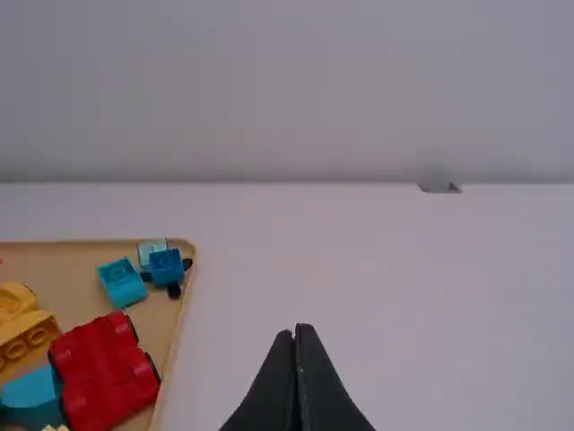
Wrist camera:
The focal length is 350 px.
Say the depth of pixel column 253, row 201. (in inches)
20.4 inches
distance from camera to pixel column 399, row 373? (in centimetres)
29.0 centimetres
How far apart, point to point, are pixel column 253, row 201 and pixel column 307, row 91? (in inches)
7.2 inches
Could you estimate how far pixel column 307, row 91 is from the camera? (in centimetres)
51.8 centimetres
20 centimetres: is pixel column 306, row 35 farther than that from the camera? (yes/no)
yes
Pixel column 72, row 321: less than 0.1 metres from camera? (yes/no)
no
